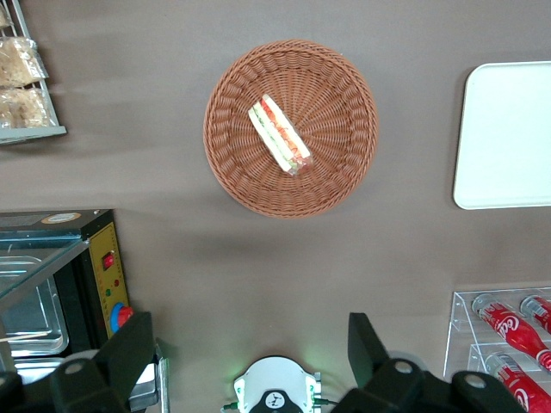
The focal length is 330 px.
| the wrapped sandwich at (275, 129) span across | 5.1 cm |
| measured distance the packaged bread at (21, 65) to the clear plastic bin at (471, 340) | 100.6 cm |
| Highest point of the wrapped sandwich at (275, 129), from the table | 12.4 cm |
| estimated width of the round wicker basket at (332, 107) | 29.0 cm |
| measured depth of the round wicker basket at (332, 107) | 58.8 cm |
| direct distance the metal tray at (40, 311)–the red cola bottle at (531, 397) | 83.4 cm |
